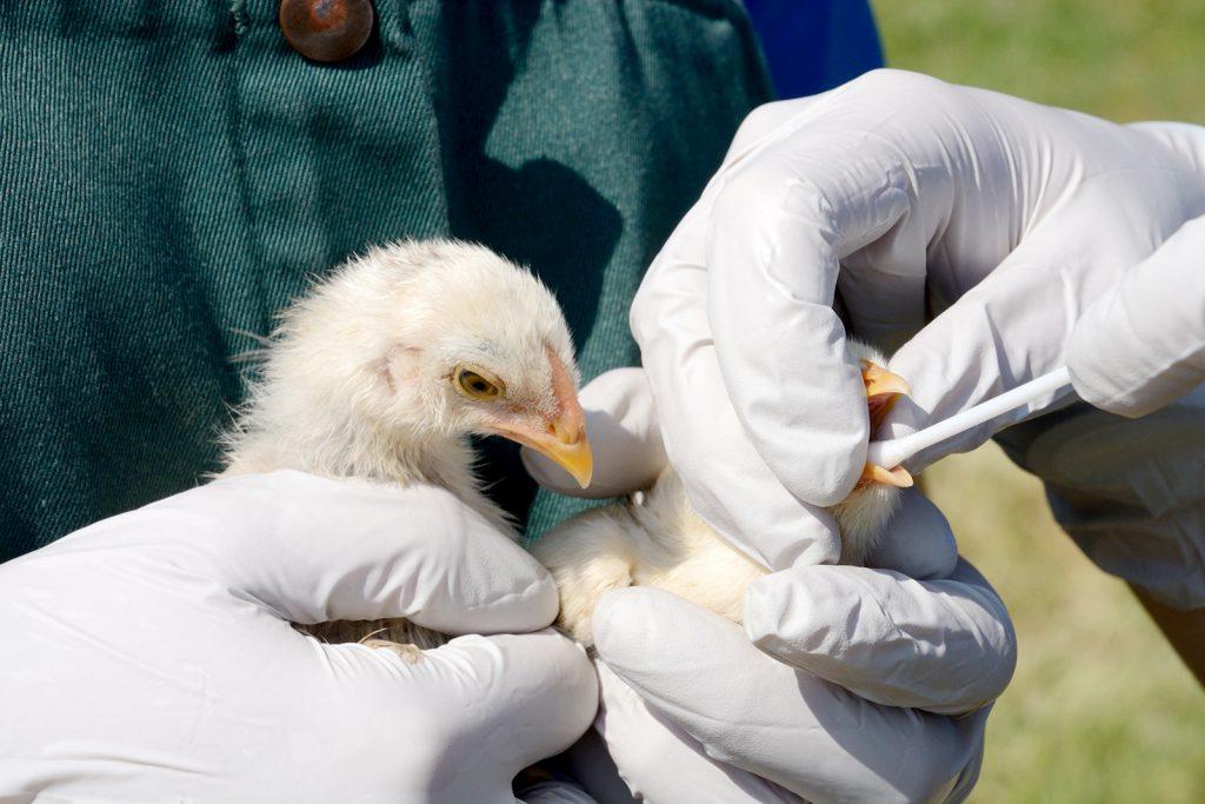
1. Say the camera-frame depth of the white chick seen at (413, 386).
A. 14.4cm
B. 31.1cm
B
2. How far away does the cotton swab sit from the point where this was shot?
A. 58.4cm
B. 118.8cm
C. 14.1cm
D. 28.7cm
D
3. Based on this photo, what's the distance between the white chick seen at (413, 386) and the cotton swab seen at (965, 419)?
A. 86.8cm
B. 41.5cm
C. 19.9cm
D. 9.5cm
D
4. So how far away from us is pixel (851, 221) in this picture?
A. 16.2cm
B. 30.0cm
B
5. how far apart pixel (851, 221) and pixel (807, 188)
1.1cm.
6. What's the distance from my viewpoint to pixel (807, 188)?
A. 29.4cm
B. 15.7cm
A
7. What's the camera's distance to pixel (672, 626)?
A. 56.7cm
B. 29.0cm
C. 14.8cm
B
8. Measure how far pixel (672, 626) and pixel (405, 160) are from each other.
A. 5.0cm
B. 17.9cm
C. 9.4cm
C
